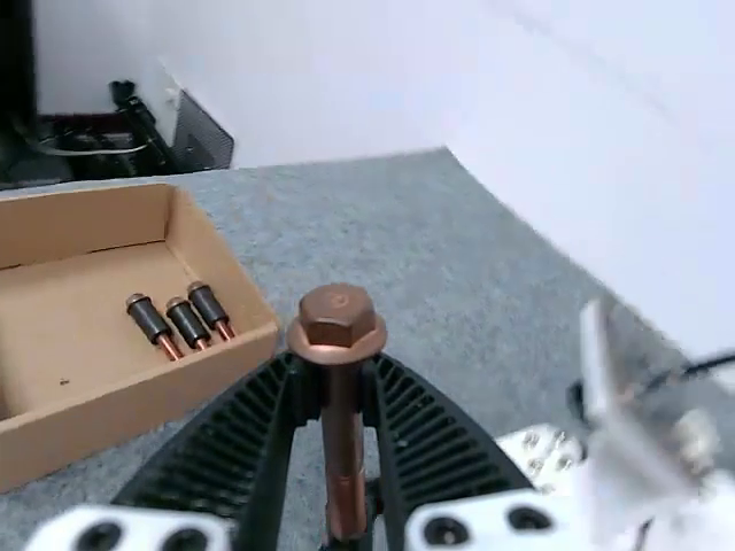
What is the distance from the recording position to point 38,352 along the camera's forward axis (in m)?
0.42

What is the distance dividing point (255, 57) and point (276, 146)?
18.6 cm

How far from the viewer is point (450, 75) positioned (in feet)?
2.47

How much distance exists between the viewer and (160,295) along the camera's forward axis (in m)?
0.48

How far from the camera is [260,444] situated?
0.10m

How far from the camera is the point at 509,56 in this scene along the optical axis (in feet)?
2.22

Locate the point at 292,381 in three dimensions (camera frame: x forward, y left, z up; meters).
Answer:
(0.116, 0.013, -0.025)

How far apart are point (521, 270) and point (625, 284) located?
12.7 cm

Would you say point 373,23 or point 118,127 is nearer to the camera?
point 373,23

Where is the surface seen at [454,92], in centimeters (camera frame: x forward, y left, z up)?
(75.9, -14.9, 25.6)

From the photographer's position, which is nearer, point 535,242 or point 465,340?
point 465,340

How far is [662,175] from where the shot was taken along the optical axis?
0.59 m

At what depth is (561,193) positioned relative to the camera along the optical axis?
26.82 inches

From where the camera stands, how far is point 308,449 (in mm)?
397

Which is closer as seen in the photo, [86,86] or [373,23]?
[373,23]

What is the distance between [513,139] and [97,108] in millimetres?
1306

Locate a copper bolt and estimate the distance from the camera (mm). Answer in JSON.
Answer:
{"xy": [339, 390], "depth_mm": 120}

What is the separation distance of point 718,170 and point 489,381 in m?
0.33
